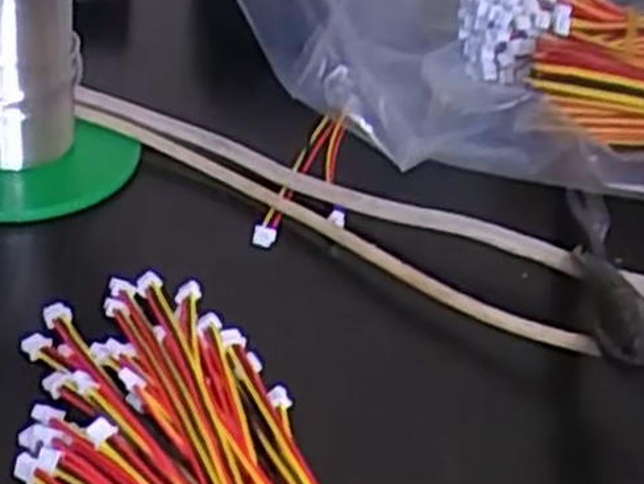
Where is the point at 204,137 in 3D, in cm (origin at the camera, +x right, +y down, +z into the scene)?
(-3.3, -3.0, 29.2)

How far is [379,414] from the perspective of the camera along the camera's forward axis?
0.909 feet

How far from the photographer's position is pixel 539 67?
11.78 inches

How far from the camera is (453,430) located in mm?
270

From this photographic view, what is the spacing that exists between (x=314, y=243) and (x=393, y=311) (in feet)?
0.092

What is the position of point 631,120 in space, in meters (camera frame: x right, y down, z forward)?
(0.089, -0.035, 0.296)

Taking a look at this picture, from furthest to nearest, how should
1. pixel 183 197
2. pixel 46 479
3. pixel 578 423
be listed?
pixel 183 197
pixel 578 423
pixel 46 479

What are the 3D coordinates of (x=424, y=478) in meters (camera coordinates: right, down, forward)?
(0.028, 0.064, 0.279)

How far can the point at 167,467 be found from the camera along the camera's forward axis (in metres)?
0.198

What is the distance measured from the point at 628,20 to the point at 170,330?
7.02 inches

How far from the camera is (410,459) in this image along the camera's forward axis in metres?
0.279

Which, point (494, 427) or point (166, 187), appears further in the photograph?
point (166, 187)

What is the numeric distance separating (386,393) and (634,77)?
0.116 m

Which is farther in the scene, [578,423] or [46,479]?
[578,423]

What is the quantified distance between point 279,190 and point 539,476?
0.102 m

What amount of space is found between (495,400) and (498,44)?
0.390 feet

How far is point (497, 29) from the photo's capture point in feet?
1.052

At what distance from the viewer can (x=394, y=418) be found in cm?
27.6

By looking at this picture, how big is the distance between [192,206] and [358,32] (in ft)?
0.265

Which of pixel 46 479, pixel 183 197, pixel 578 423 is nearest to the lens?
pixel 46 479

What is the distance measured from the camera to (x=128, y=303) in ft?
0.775

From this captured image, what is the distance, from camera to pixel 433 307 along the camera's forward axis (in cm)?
25.3

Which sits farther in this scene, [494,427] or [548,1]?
[548,1]
